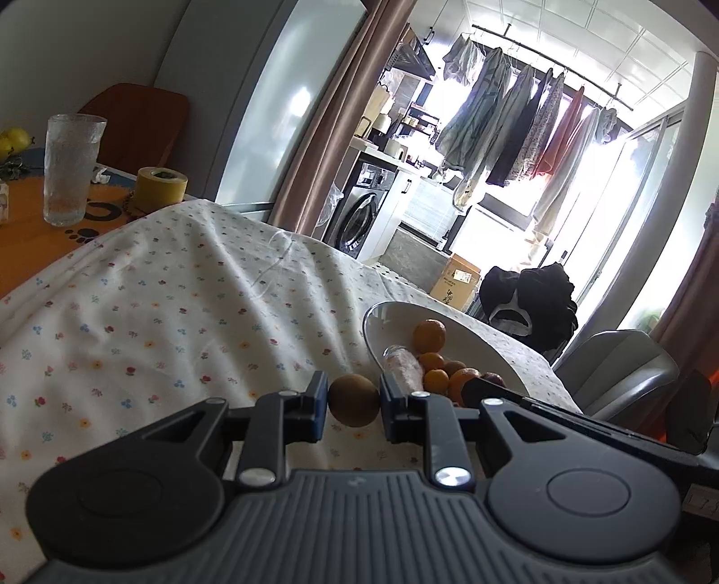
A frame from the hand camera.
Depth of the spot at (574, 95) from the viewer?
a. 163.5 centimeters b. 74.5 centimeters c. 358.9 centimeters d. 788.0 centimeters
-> a.
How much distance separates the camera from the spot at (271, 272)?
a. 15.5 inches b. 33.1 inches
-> a.
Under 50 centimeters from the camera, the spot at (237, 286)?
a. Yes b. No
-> a.
